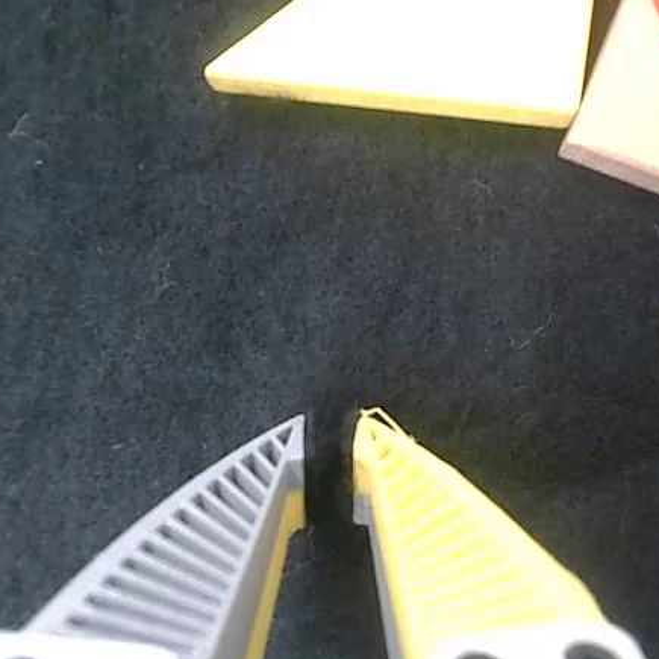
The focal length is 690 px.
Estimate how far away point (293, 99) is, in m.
0.132
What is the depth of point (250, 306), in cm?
13.2
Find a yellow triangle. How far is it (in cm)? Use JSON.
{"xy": [487, 47], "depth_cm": 12.3}
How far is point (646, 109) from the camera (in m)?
0.122
